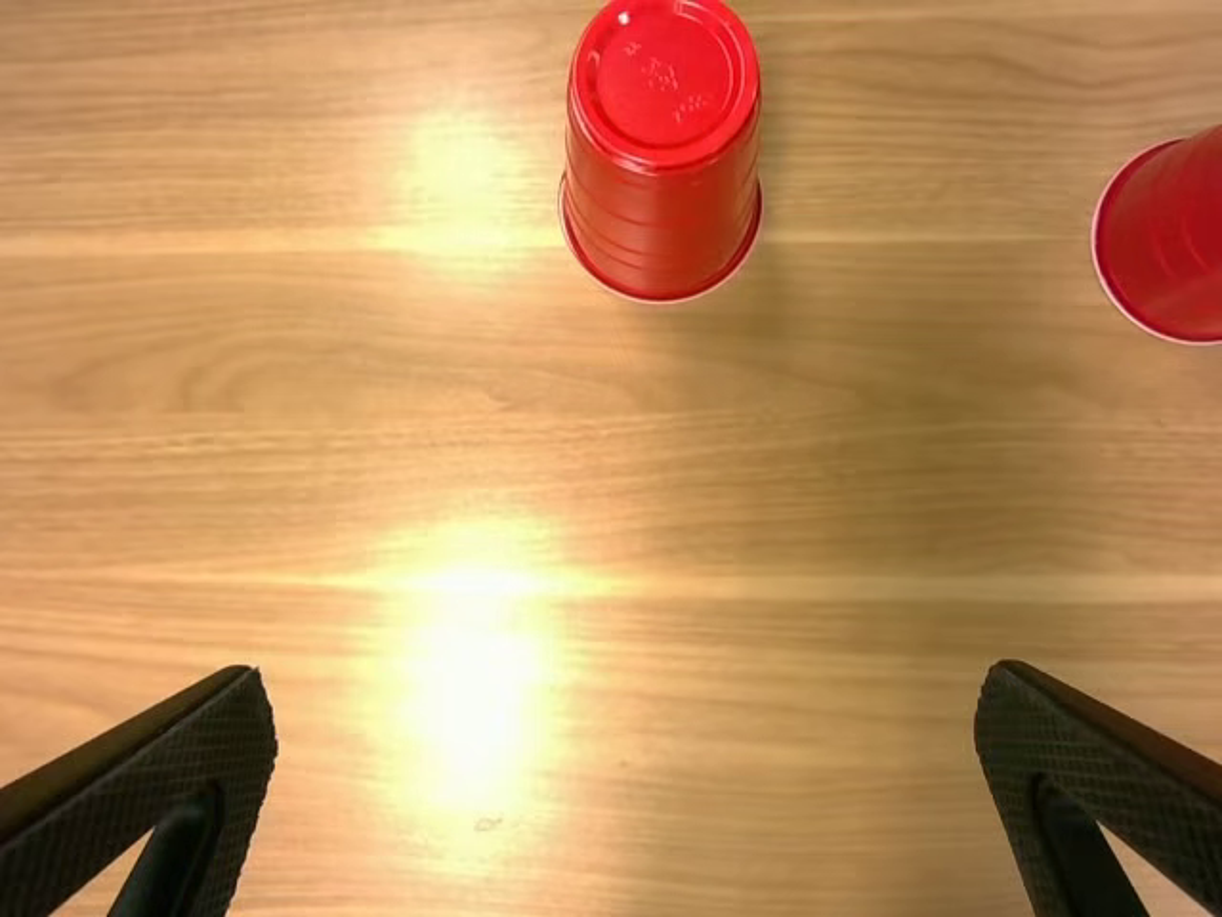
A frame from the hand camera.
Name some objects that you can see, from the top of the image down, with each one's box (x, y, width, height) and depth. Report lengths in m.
1. red plastic cup: [559, 0, 203, 302], 0.259 m
2. red plastic cup: [1092, 128, 130, 216], 0.309 m

